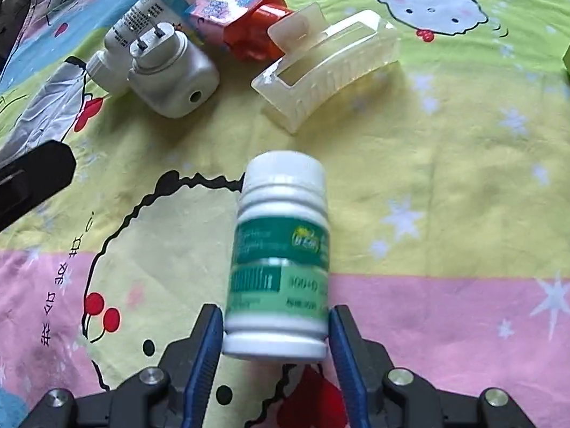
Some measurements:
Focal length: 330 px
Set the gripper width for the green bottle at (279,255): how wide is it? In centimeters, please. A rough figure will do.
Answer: ~3 centimeters
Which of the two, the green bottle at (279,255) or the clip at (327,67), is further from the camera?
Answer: The clip
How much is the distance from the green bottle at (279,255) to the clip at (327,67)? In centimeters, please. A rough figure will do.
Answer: ~10 centimeters
